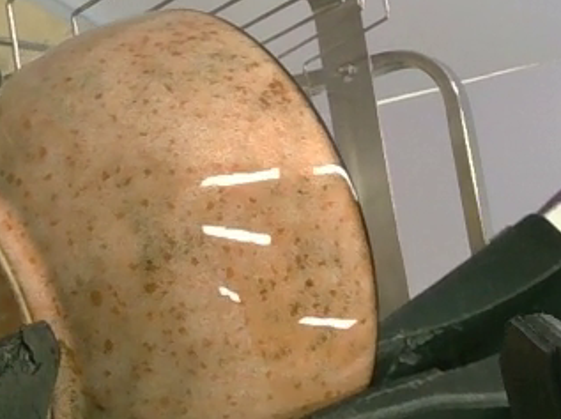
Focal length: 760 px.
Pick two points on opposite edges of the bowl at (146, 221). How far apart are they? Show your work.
Real size ≈ 10.0 cm
Opposite edges: (11, 79), (299, 418)
Apparent size = √((299 - 11)² + (418 - 79)²) = 445 px
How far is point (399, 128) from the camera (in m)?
0.961
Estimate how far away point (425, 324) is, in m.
0.214
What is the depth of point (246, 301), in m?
0.155
